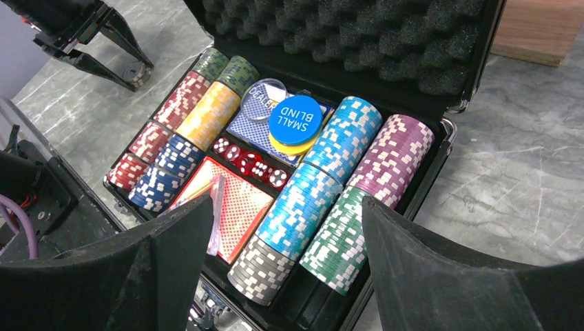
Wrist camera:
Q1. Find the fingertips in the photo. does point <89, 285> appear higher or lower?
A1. lower

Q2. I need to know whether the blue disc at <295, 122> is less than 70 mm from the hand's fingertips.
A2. no

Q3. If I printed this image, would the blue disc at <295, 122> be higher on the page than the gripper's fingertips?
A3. yes

